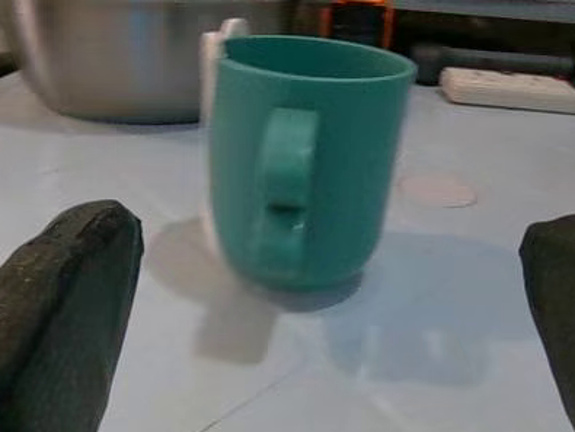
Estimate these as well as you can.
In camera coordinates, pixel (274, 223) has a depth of 20cm.
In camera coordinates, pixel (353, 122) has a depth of 21cm.
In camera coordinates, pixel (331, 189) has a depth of 21cm.
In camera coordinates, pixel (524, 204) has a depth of 33cm.
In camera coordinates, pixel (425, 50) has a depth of 60cm.
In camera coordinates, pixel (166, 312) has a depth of 21cm.
